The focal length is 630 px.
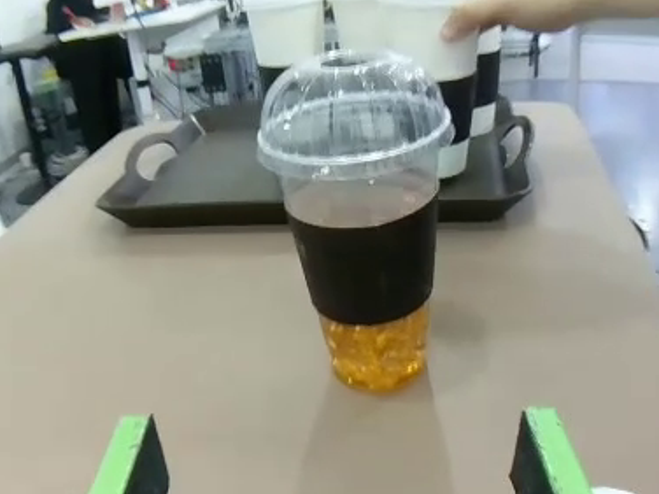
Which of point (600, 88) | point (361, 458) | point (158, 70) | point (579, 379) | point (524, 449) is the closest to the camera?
point (524, 449)

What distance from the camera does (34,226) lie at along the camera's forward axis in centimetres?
60.7

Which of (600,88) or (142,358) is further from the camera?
(600,88)

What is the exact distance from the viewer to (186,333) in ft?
1.374

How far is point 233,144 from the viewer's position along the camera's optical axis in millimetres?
711

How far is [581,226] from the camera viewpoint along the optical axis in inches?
18.94

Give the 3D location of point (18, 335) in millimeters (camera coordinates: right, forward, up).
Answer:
(-235, 438, -66)

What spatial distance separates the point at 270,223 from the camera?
54.3cm

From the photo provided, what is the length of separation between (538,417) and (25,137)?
3849mm

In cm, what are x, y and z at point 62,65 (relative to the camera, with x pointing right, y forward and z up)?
(-140.4, 304.5, 94.8)

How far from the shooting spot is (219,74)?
2.388 metres

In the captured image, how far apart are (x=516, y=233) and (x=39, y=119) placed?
3.469m

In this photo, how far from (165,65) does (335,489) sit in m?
2.429

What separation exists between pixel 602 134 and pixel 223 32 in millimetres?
1885

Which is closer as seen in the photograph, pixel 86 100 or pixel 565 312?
pixel 565 312

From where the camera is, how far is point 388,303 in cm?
31.0

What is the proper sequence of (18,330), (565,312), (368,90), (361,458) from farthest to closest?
(18,330)
(565,312)
(361,458)
(368,90)

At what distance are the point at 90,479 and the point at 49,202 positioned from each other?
0.431m

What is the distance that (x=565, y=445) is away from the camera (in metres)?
0.115

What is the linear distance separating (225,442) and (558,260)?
0.269 meters

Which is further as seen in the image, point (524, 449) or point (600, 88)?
point (600, 88)

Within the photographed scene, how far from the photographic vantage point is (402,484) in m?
0.289

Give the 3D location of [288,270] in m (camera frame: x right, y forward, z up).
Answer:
(-0.031, 0.475, -0.018)
